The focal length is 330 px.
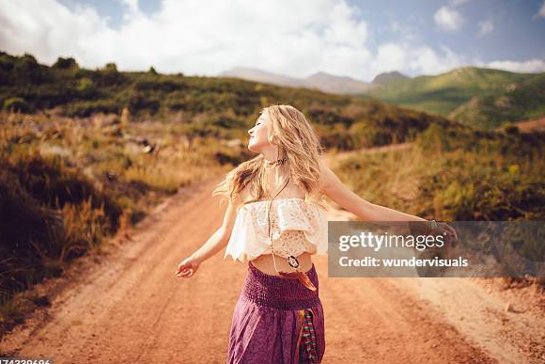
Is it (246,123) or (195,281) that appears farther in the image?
(246,123)

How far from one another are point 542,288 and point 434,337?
1.64 m

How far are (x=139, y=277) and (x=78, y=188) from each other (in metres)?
2.67

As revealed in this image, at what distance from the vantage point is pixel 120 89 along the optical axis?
29.1 meters

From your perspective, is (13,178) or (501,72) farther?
(501,72)

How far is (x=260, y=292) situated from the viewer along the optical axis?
1.81 meters

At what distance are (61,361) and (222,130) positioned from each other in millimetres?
19034

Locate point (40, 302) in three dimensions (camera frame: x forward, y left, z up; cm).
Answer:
(365, 254, -132)

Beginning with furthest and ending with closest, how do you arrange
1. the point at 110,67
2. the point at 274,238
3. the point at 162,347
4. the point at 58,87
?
1. the point at 110,67
2. the point at 58,87
3. the point at 162,347
4. the point at 274,238

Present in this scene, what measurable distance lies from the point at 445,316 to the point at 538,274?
1.38 meters

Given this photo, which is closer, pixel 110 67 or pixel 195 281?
pixel 195 281

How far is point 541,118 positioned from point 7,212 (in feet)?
93.0

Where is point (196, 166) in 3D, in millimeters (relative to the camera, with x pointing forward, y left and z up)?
(12328, 2806, 558)

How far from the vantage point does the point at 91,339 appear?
316 centimetres

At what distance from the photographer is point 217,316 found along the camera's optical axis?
3.54 metres

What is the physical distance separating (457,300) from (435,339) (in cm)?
87

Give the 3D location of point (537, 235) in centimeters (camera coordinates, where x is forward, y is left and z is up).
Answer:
(430, -347, -70)

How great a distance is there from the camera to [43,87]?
22.4 metres

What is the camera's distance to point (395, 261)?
4715 millimetres

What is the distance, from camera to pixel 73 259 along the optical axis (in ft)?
15.6

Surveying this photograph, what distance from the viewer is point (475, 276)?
419 centimetres

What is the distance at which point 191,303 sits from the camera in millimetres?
3800

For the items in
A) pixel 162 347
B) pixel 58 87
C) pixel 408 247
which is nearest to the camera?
pixel 162 347
